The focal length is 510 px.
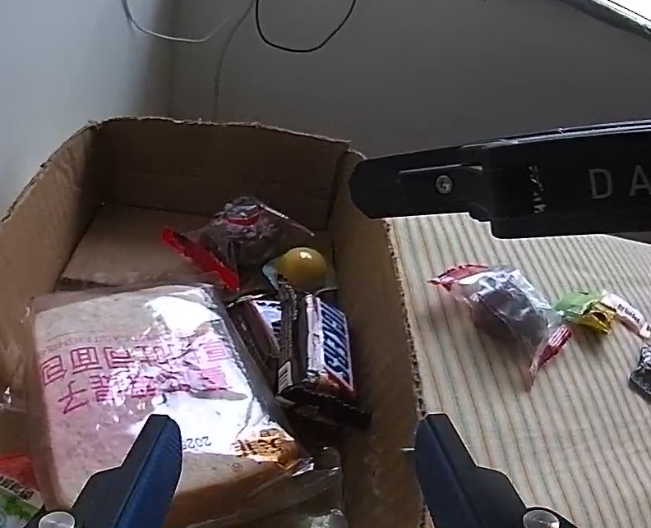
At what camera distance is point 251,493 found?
0.494 ft

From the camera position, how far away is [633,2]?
1289 mm

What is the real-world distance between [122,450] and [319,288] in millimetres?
144

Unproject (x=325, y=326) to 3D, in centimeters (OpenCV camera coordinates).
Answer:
(0.0, 2.6, 20.8)

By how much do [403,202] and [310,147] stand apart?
165 millimetres

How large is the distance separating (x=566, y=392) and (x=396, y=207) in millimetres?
186

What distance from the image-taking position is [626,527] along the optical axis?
0.632ft

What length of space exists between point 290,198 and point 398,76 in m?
0.470

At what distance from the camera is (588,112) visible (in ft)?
2.426

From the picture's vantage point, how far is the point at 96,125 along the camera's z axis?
27.2 cm

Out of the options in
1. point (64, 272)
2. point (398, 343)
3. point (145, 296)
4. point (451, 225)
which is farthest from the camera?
point (451, 225)

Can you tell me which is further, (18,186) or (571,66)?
(571,66)

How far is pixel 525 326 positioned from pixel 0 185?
309 mm

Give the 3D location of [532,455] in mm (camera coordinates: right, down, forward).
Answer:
(103, 93, 222)

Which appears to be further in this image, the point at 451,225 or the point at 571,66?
the point at 571,66

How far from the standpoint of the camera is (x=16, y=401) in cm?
18.6

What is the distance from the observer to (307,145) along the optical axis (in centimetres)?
29.8

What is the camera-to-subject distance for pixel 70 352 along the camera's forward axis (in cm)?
17.3

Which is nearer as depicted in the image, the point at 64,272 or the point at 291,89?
the point at 64,272

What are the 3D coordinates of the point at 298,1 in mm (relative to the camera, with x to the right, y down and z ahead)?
(-33, -362, 628)

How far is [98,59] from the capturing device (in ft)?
1.238

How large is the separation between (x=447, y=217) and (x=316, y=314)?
0.656ft

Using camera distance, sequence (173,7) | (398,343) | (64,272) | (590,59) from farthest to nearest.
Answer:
(590,59)
(173,7)
(64,272)
(398,343)
